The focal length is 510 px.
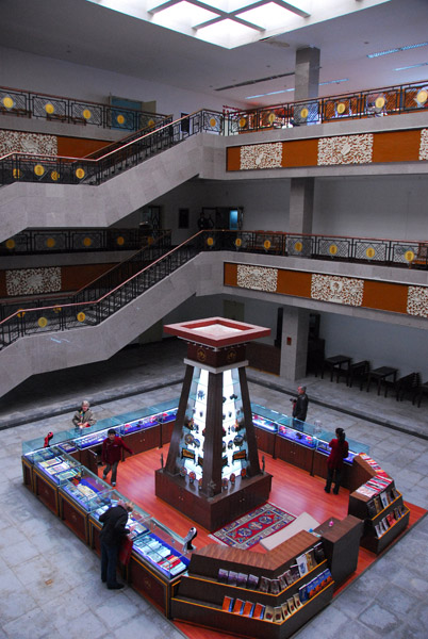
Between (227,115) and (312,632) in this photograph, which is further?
(227,115)

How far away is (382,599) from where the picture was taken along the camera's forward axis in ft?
25.8

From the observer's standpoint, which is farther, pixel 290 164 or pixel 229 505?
pixel 290 164

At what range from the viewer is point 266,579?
7.24 metres

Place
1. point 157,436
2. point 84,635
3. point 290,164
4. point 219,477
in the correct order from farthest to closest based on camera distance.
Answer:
1. point 290,164
2. point 157,436
3. point 219,477
4. point 84,635

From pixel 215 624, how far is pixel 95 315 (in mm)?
10134

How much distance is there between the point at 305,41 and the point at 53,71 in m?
9.14

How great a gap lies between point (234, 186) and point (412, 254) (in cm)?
1042

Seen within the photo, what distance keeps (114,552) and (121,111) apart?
16412mm

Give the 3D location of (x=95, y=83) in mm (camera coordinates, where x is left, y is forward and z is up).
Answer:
(4605, 19969, 9148)

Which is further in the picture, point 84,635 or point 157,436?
point 157,436

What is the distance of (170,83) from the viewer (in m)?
21.9

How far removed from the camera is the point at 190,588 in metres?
7.46

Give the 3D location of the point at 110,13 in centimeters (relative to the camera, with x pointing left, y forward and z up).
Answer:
(290, 1438, 855)

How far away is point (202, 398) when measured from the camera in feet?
32.9

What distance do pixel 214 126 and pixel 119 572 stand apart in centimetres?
1482

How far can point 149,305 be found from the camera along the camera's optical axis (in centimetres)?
1664

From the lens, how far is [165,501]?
1041 centimetres

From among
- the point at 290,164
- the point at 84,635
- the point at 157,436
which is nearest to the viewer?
the point at 84,635

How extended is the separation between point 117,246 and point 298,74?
353 inches

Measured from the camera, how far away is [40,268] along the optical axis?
1786 cm

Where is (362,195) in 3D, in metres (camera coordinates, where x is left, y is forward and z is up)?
(-5.07, 17.58, 4.24)

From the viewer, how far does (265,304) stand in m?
21.6
